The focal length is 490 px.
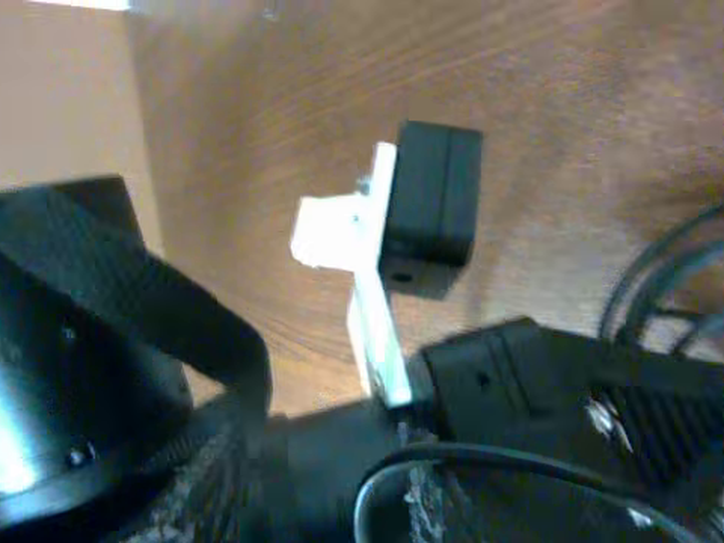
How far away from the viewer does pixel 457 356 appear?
101 mm

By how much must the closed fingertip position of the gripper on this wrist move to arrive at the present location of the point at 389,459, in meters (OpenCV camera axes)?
(0.011, 0.002, 0.001)

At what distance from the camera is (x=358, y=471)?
0.107 metres

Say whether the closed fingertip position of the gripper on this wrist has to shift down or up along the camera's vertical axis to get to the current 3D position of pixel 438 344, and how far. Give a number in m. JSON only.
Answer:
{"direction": "up", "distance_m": 0.019}

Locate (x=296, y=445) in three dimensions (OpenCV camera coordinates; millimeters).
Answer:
(-15, 40, 112)

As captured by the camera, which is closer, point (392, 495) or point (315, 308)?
point (392, 495)

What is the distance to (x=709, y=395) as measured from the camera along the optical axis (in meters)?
0.132

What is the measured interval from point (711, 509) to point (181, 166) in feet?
1.789

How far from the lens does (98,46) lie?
613mm

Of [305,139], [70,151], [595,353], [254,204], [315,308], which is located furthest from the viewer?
[70,151]

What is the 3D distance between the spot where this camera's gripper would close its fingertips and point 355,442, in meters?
0.018

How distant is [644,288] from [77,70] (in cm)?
67.8

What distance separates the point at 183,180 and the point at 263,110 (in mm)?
217

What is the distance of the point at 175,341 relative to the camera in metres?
0.096

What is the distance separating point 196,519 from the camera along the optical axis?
0.061 meters

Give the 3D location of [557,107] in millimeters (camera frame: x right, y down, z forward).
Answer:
(77, -65, 198)

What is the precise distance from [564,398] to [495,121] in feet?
0.492

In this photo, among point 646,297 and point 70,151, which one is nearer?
point 646,297

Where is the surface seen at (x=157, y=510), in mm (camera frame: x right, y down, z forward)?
(-26, 30, 60)

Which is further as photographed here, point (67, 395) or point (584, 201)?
point (584, 201)

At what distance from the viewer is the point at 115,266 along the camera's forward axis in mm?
90

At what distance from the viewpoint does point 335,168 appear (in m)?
0.319

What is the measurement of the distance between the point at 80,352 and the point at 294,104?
0.290 metres

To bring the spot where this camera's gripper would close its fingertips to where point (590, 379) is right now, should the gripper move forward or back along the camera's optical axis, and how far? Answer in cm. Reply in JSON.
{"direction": "forward", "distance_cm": 2.7}

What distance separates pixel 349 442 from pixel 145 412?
0.148 feet

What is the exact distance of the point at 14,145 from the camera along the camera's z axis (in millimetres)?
558

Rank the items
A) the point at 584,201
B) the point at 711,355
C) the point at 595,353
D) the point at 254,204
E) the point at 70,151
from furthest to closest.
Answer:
the point at 70,151, the point at 254,204, the point at 584,201, the point at 711,355, the point at 595,353
